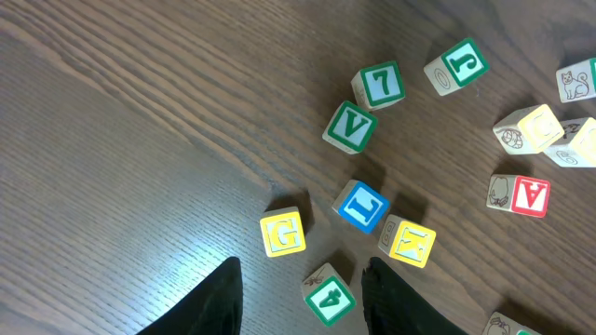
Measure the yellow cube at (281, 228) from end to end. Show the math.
True size ~ 3.3 cm
Edges: (278, 210), (287, 253)
Size in pixels = sqrt((287 - 278)**2 + (253 - 210)**2) = 44 px
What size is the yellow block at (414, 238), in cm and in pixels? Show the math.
True size ~ 3.0 cm
Edges: (406, 262), (419, 226)
Size in pixels = sqrt((419 - 406)**2 + (262 - 226)**2) = 38 px
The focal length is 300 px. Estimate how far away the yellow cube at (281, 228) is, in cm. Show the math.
Depth = focal length * true size / size in pixels = 300 * 3.3 / 44 = 22.5 cm
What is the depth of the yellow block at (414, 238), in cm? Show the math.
Depth = focal length * true size / size in pixels = 300 * 3.0 / 38 = 23.7 cm
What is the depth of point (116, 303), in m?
0.25
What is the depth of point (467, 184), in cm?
26.4
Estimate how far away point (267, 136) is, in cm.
25.5
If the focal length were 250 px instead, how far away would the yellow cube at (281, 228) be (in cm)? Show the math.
Depth = focal length * true size / size in pixels = 250 * 3.3 / 44 = 18.8 cm
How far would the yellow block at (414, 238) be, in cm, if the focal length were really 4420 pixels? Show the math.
Depth = focal length * true size / size in pixels = 4420 * 3.0 / 38 = 348.9 cm
